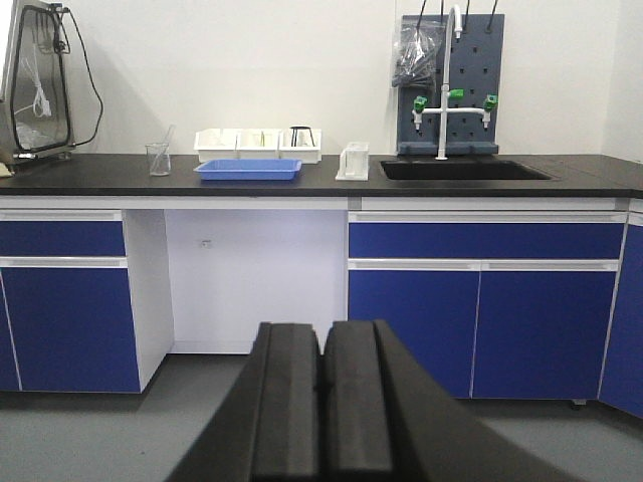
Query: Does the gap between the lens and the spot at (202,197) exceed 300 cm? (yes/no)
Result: No.
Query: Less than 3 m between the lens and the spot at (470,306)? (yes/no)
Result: Yes.
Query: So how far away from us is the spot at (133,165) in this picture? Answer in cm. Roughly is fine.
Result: Around 184 cm.
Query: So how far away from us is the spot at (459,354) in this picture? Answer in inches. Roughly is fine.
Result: The camera is 61 in from the spot at (459,354).
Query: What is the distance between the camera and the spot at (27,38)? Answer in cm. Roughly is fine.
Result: I'd say 175 cm.
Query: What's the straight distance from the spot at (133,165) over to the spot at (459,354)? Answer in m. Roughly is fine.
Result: Just about 1.31 m.
